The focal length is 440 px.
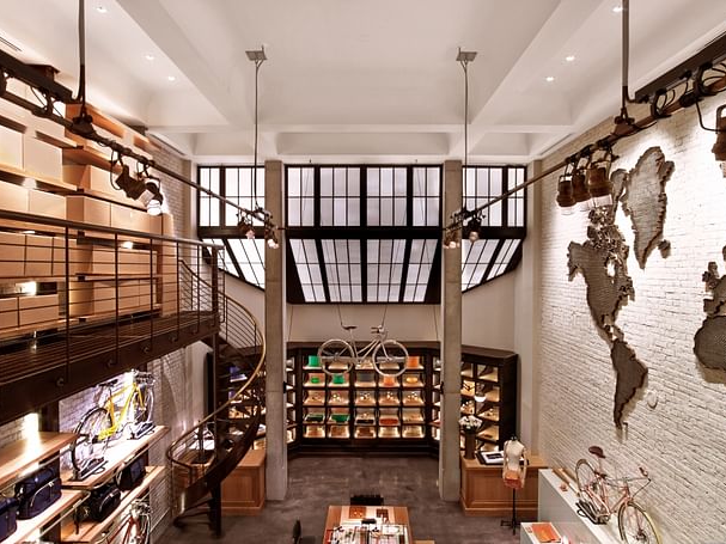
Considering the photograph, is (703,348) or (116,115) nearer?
(703,348)

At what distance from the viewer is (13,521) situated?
145 inches

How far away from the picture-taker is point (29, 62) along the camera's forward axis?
4.49m

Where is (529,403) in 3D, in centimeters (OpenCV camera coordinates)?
(315, 249, 825)

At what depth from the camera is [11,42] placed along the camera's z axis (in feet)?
13.5

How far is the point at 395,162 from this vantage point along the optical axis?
28.0 ft

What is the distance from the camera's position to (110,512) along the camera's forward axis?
5056 mm

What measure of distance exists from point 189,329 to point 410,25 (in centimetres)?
419

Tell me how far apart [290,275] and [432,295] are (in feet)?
10.8

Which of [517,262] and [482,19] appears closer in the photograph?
[482,19]

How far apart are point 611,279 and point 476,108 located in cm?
287

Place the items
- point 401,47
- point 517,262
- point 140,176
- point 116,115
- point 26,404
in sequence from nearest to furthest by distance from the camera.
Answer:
point 26,404, point 140,176, point 401,47, point 116,115, point 517,262

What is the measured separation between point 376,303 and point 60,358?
7.59 m

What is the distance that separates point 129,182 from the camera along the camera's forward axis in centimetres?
322

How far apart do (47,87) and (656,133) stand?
5472 mm

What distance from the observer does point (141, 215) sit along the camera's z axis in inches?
242

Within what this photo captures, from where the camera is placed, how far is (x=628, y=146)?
5288 mm

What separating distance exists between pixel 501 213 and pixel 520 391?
3621mm

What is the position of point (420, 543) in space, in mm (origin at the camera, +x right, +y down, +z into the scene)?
(790, 3734, 6002)

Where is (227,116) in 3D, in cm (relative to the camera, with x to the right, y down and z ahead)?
(-182, -209, 587)

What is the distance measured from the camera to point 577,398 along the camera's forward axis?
659cm

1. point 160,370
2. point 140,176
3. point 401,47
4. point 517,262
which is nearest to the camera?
point 140,176
